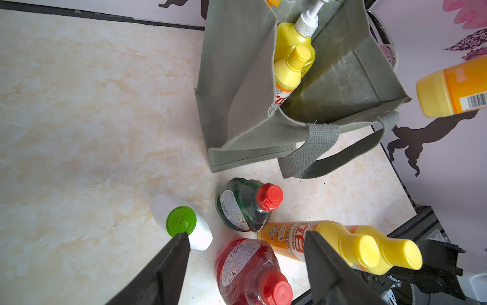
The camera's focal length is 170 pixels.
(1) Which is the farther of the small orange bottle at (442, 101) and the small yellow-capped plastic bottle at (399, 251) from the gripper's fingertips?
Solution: The small orange bottle
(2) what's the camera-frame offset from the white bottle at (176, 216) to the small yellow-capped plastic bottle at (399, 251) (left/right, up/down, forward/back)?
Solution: Right: 24.1 cm, down: 4.7 cm, forward: 2.7 cm
